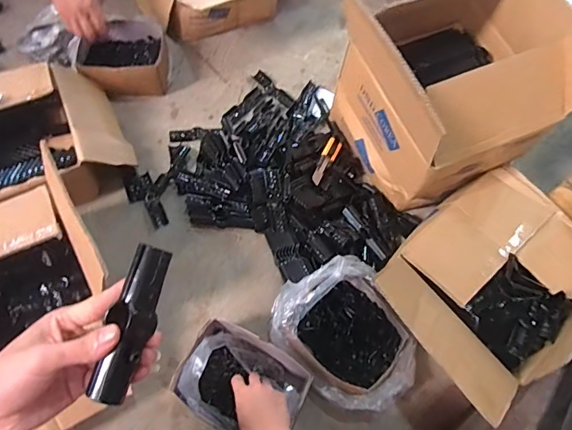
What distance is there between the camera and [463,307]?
2.516 ft

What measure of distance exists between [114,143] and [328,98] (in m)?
0.519

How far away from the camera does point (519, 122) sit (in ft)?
2.611

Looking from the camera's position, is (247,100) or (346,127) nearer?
(346,127)

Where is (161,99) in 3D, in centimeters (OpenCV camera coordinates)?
(-30.1, -28.0, 107.1)

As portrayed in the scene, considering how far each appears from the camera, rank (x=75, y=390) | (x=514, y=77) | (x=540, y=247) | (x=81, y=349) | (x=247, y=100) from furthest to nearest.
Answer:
1. (x=247, y=100)
2. (x=540, y=247)
3. (x=514, y=77)
4. (x=75, y=390)
5. (x=81, y=349)

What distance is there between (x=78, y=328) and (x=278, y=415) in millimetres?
432

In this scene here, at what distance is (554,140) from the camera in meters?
1.097

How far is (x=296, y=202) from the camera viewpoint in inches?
36.51

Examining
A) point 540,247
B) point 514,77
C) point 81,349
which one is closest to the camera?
point 81,349

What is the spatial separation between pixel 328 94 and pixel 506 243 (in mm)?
542

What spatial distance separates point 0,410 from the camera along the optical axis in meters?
0.332

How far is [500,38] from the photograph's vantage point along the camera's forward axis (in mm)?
865

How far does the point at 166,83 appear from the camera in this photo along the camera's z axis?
3.513 feet

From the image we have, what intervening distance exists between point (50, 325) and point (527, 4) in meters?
0.863

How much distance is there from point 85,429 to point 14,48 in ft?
3.029

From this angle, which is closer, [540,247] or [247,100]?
[540,247]

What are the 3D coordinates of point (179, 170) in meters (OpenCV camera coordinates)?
(-0.235, -0.098, 0.975)

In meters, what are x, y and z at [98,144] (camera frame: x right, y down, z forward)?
(-0.380, -0.143, 0.886)

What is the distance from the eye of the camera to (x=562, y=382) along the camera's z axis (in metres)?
0.852

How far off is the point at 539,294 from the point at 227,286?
22.40 inches

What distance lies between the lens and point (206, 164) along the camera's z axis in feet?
3.160

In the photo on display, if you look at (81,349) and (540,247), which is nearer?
(81,349)
